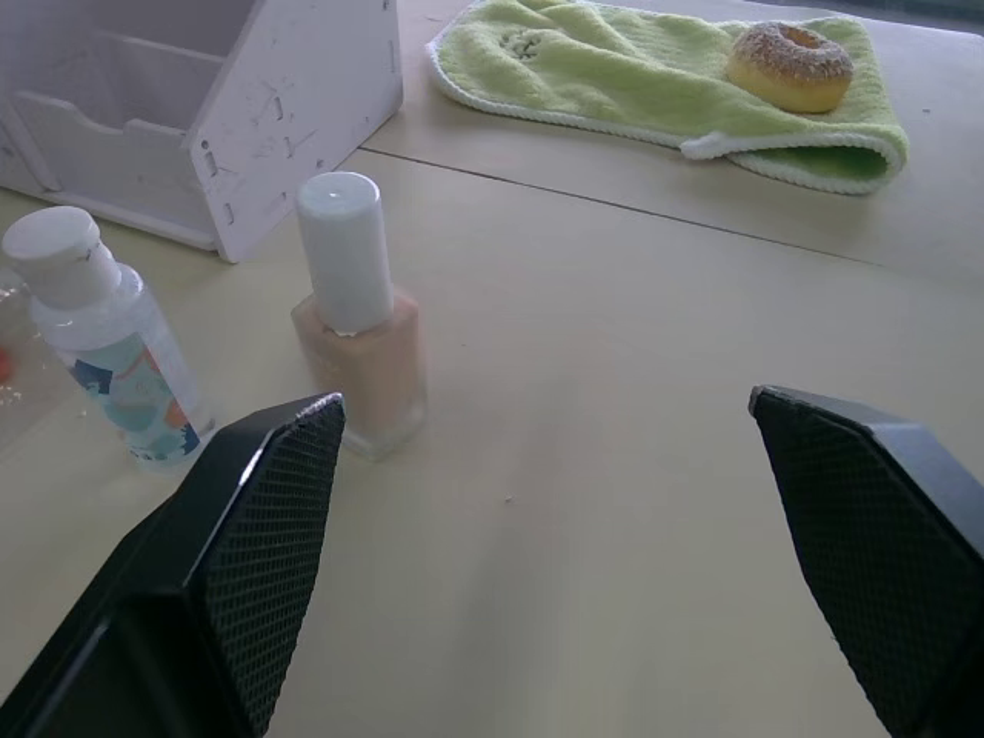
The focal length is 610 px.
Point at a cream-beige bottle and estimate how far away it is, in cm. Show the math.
Position in the image: (357, 326)
Edge pixels: (299, 333), (408, 297)
Apparent size = sqrt((408 - 299)^2 + (333 - 297)^2) = 115 px
Real size ≈ 3.7 cm
Depth = focal length * real size / apparent size = 610 * 3.7 / 115 = 19.6 cm
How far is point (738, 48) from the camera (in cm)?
39.9
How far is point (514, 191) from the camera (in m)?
0.352
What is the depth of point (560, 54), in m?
0.423
